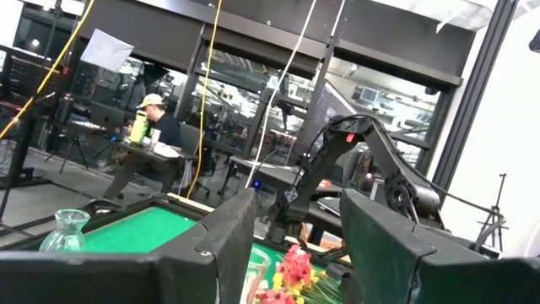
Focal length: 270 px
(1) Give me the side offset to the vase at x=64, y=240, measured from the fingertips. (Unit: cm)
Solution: left: 27.1
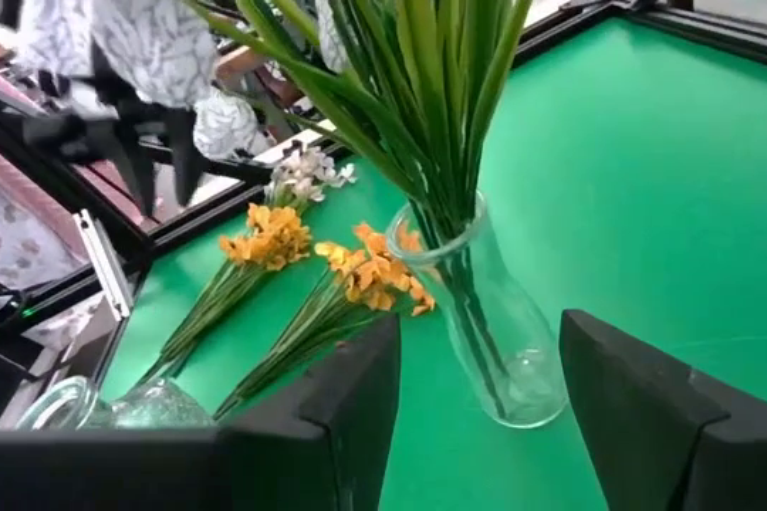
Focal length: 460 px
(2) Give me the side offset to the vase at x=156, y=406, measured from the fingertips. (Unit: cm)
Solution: left: 17.4
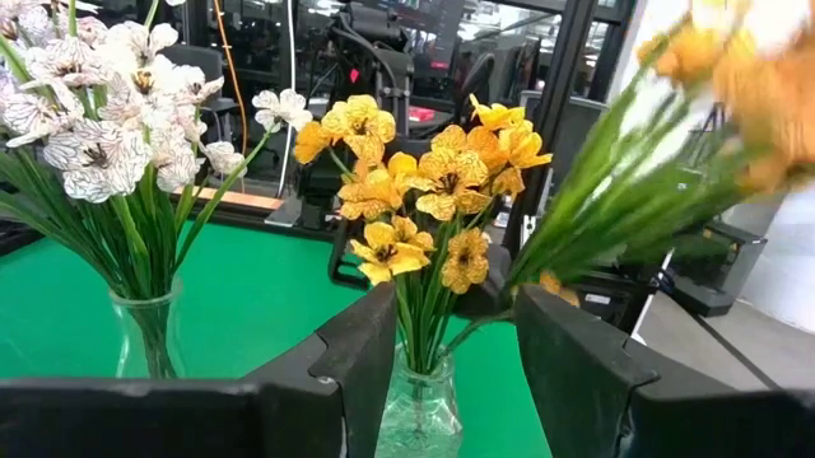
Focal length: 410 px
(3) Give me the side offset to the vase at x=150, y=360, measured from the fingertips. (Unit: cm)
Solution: left: 21.2
